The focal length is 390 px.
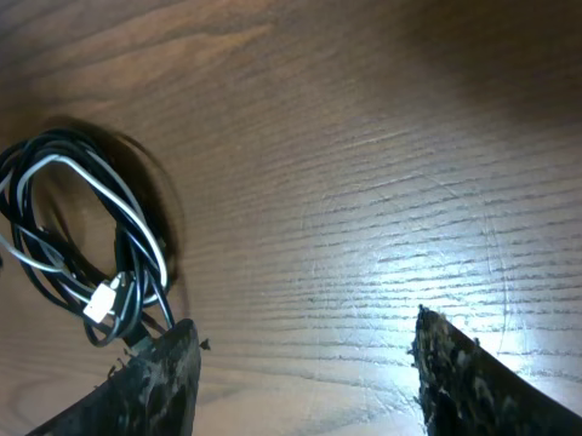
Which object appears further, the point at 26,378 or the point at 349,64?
the point at 26,378

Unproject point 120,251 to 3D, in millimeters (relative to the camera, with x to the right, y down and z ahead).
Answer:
(-95, 19, 220)

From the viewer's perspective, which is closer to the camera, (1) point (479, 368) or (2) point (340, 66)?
(1) point (479, 368)

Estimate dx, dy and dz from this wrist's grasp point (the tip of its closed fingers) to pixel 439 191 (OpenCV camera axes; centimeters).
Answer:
(5.7, -4.5, 5.8)

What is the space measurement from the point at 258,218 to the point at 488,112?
0.11m

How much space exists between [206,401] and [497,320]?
0.18m

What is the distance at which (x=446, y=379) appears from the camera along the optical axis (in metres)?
0.07

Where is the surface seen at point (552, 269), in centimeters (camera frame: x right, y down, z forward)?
(9.7, 1.9, 14.4)

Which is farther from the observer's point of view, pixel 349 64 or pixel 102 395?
pixel 349 64

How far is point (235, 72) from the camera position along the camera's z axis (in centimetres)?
17.6

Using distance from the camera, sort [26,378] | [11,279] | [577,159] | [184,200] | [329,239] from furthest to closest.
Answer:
[26,378]
[11,279]
[184,200]
[329,239]
[577,159]

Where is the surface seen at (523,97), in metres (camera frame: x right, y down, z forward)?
(0.080, -0.041, 0.133)

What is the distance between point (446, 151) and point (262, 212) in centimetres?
8.8

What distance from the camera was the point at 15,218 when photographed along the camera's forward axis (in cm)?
24.1

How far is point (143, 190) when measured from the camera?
222mm

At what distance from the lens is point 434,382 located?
8.0cm

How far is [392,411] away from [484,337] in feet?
0.21

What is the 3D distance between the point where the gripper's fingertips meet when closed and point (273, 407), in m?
0.15

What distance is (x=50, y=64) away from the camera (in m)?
0.23

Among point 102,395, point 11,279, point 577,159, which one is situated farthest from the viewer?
point 11,279

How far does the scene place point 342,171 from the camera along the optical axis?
0.17 metres

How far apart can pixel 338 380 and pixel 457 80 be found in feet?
0.50

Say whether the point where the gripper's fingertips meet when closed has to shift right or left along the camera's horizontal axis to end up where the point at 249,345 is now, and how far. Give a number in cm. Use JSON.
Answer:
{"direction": "left", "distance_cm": 2.5}

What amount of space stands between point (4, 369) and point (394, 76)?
423 millimetres

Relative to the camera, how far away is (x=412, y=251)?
16.5 centimetres

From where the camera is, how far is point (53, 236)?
271 mm

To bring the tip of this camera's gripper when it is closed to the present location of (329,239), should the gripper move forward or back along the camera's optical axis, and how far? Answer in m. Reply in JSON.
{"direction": "forward", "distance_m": 0.086}
